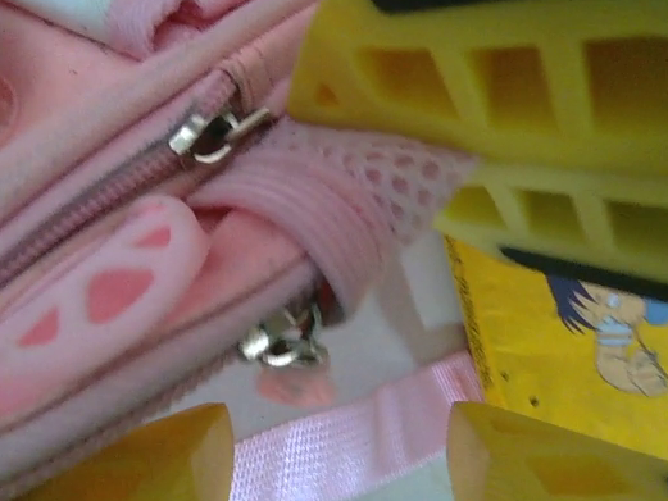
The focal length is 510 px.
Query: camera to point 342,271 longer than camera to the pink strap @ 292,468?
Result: no
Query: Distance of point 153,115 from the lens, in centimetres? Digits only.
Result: 8.3
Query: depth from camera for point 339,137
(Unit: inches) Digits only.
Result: 2.7
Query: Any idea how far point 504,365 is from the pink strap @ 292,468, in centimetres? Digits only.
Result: 7.4
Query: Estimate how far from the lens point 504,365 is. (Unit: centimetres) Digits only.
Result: 16.2
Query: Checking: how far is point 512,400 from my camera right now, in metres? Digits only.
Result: 0.158
